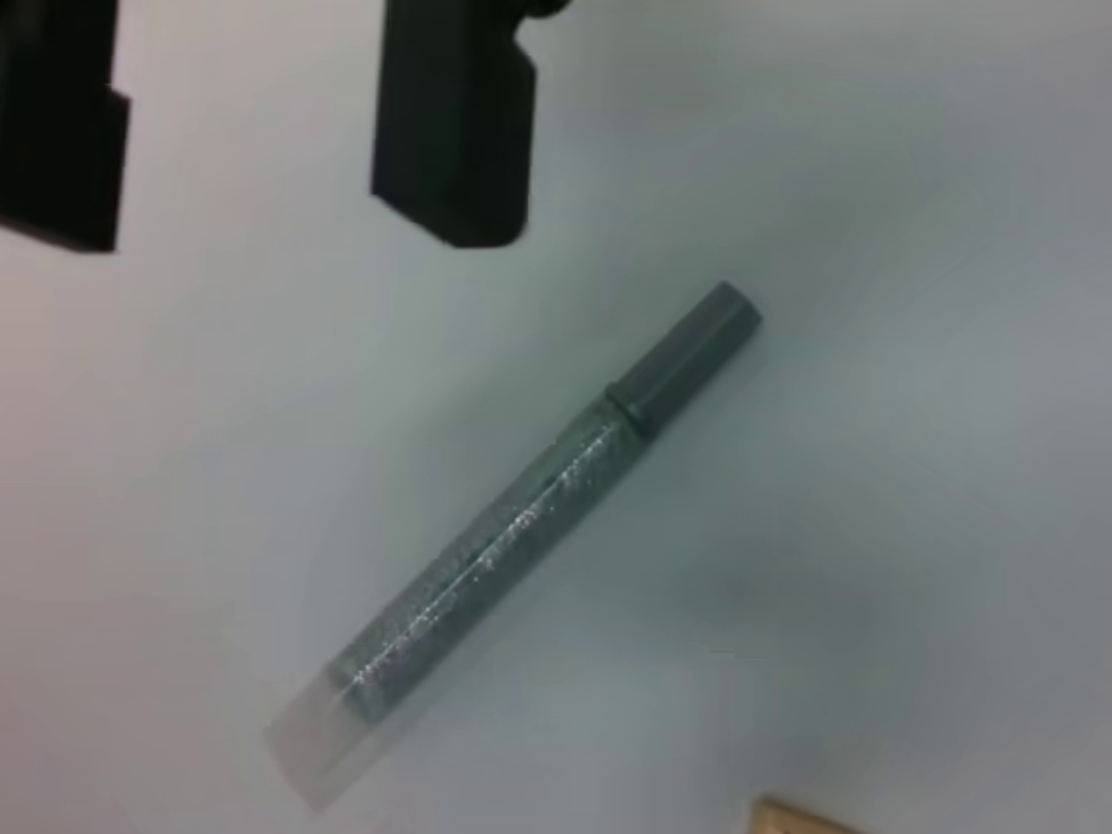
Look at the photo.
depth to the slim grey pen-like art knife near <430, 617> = 20.7cm
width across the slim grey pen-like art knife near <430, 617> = 1.4cm
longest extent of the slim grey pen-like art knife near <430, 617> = 13.3cm
